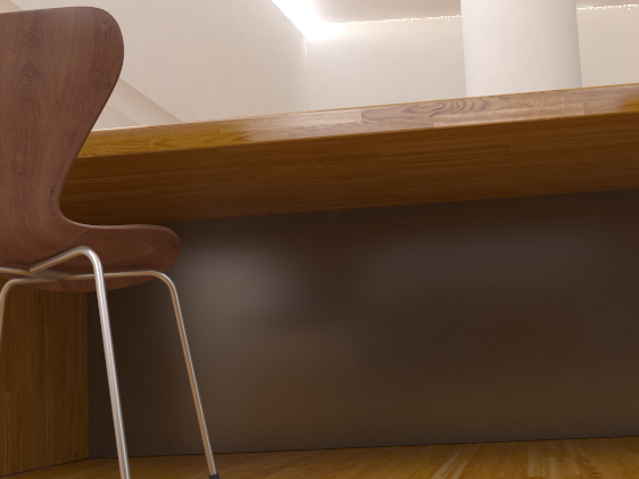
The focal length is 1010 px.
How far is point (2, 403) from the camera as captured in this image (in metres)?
2.09

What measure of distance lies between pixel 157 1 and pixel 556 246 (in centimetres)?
312

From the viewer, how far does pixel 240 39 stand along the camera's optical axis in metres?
6.31

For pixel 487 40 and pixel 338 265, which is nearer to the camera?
pixel 338 265

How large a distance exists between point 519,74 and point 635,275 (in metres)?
1.42

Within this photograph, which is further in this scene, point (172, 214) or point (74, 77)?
point (172, 214)

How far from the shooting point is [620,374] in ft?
7.31

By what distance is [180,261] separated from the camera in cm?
247

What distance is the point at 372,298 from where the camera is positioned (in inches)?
93.1

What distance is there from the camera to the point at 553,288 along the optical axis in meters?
2.28

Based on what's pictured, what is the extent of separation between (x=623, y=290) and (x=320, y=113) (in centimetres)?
95

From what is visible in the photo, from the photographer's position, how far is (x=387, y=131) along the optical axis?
65.4 inches

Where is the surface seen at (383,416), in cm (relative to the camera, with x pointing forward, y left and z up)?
(232, -15, -41)

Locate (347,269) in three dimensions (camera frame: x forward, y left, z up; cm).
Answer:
(239, -7, -7)

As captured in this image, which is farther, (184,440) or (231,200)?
(184,440)

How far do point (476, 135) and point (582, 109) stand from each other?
19 cm

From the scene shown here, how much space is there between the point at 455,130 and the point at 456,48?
21.8 ft

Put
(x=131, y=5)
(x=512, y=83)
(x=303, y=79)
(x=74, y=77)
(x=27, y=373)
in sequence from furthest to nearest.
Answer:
(x=303, y=79) > (x=131, y=5) > (x=512, y=83) > (x=27, y=373) > (x=74, y=77)

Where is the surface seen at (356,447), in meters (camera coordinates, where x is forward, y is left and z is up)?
(2.34, -0.09, -0.48)

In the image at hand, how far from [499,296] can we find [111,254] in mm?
1081

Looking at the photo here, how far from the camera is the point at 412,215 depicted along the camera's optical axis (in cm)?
237

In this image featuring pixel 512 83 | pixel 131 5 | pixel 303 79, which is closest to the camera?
pixel 512 83

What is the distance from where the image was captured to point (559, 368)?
226 centimetres
